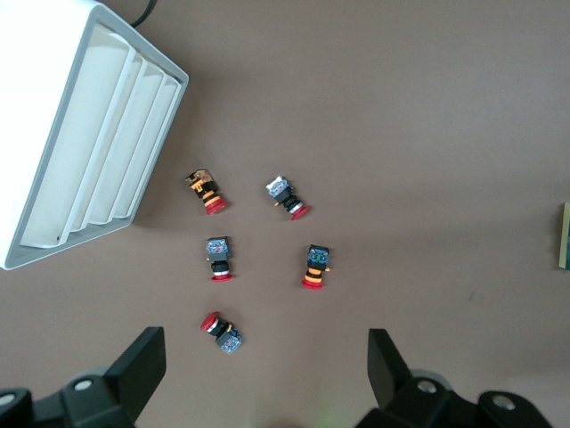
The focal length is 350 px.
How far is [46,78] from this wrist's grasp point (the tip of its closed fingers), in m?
0.356

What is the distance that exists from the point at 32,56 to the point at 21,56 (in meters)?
0.011

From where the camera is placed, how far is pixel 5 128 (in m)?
0.352

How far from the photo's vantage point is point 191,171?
24.55 inches

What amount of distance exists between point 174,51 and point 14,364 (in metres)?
0.686

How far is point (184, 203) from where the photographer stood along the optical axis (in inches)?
24.93

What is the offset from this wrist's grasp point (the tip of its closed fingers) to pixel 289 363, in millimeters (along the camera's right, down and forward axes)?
(14, 225, 516)

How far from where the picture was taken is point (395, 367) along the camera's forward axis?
117mm

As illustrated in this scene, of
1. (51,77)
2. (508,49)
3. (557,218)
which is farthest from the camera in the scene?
(557,218)

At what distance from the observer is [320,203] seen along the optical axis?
0.629m

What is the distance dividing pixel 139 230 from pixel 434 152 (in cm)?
55.7

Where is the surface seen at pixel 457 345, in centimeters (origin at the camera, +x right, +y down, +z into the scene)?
(33.2, 24.9, 67.0)

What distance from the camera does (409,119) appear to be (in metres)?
0.603

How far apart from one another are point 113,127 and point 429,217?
0.536 meters

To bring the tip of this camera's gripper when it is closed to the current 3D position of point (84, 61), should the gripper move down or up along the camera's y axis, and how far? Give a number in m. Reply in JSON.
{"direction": "up", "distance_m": 0.228}

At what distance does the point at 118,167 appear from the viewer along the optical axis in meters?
0.518

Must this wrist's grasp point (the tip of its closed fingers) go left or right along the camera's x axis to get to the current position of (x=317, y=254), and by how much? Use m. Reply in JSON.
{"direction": "right", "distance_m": 0.063}

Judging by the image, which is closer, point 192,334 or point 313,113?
point 313,113

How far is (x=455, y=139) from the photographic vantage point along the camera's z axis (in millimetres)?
608

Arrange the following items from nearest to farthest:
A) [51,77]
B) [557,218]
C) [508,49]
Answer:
[51,77]
[508,49]
[557,218]

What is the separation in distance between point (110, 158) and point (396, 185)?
46.9cm

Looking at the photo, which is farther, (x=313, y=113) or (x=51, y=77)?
(x=313, y=113)

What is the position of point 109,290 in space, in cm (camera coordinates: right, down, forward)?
(-34.5, 14.0, 66.2)

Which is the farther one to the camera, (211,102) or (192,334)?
(192,334)

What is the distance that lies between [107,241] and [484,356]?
76.3 centimetres

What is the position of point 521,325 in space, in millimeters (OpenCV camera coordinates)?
(452, 209, 662)

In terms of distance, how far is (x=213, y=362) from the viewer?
682 mm
